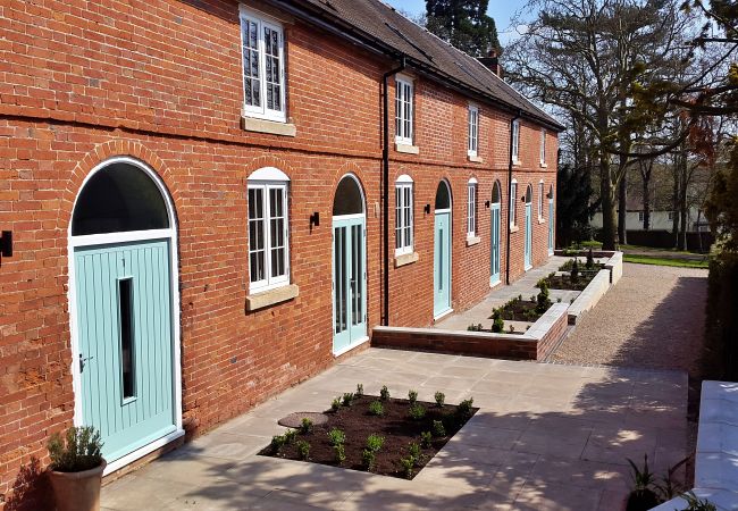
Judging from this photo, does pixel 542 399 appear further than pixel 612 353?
No

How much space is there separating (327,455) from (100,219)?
3.29 metres

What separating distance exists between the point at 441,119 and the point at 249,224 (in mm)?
8080

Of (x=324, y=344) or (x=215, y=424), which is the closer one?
(x=215, y=424)

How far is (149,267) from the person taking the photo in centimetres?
659

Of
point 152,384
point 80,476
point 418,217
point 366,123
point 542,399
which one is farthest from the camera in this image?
point 418,217

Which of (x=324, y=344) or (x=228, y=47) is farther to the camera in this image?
(x=324, y=344)

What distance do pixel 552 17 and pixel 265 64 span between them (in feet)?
84.8

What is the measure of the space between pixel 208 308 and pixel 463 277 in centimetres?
1040

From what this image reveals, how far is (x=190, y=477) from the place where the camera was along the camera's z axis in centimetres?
625

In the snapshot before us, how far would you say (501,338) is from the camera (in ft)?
36.8

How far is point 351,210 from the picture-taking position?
1155 cm

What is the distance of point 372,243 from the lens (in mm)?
11961

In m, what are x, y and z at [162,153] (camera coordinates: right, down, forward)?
(-2.12, -1.05, 6.66)

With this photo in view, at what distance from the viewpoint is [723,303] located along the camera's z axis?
32.0 feet

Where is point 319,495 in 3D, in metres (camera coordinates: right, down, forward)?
(-0.45, 2.19, 5.89)

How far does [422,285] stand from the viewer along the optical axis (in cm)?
1426

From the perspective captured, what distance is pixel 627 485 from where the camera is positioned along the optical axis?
6078 millimetres

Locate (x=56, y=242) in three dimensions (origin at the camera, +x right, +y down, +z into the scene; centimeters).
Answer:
(-262, -11, 541)

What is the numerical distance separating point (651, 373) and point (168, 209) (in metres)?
7.91

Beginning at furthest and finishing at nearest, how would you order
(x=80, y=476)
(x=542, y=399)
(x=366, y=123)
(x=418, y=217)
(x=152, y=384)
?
(x=418, y=217) → (x=366, y=123) → (x=542, y=399) → (x=152, y=384) → (x=80, y=476)

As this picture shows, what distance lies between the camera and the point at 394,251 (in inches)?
505

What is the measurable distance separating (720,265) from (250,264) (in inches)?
323
